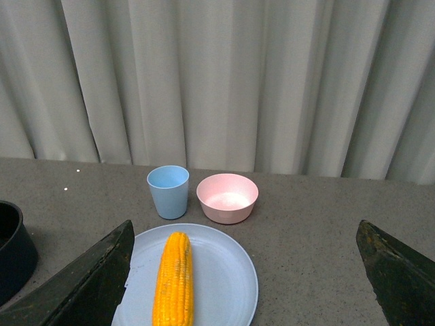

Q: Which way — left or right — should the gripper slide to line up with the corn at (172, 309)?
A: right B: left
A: B
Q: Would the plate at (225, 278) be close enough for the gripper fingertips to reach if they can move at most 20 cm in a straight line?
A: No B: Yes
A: A
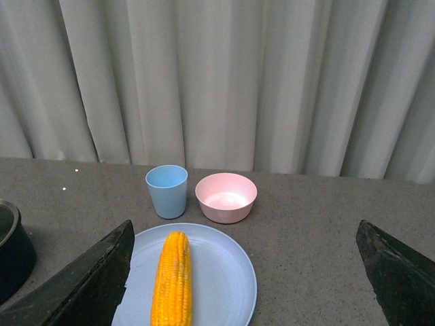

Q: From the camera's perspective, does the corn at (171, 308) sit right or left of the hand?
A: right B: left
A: B
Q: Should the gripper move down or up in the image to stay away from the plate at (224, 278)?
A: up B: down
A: A
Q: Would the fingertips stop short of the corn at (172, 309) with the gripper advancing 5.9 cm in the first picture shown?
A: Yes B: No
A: A
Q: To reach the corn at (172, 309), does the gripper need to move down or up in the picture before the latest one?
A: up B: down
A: B
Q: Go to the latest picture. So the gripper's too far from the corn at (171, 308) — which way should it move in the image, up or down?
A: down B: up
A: A
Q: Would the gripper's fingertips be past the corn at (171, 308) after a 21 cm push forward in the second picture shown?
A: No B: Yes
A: B
